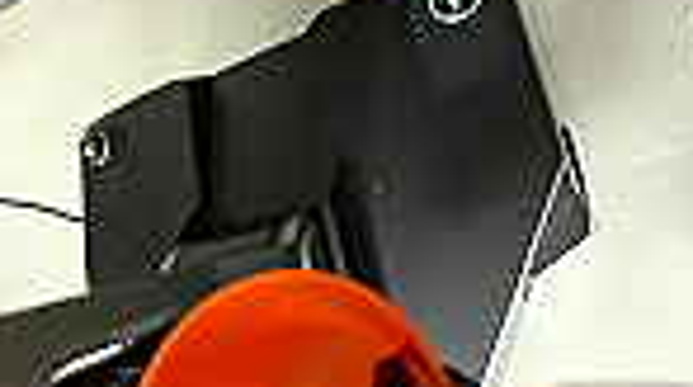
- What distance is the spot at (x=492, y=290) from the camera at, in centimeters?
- Depth: 39.4 cm.
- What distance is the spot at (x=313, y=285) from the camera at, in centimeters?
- Depth: 12.6 cm.
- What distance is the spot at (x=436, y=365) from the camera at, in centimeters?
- Depth: 10.7 cm.
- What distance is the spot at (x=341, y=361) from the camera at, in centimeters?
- Depth: 14.6 cm.
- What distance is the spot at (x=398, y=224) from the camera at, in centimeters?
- Depth: 43.5 cm.
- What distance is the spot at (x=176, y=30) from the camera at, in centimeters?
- Depth: 94.3 cm.
